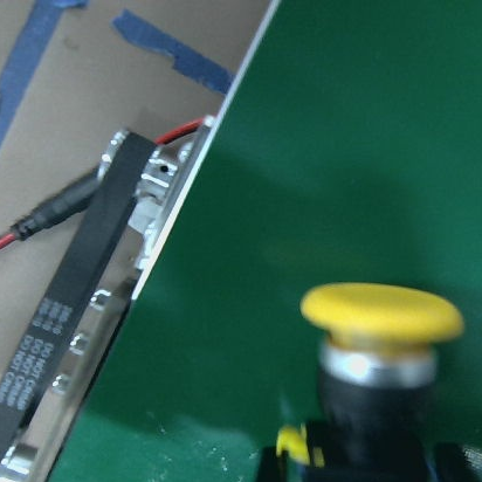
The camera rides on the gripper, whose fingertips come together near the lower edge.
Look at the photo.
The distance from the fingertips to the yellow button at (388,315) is 2.1 in.
